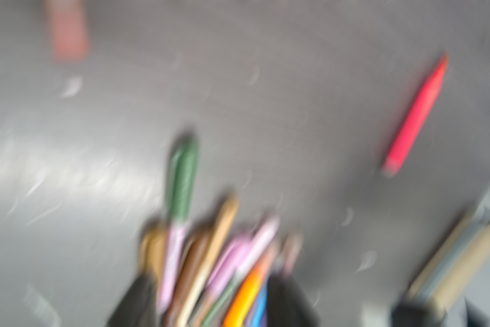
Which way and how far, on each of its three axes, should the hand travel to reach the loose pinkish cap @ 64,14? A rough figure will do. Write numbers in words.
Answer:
Left: sixty-seven millimetres; up: sixty-eight millimetres; forward: eighty-six millimetres
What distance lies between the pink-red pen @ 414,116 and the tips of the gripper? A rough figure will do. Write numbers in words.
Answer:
Three hundred fourteen millimetres
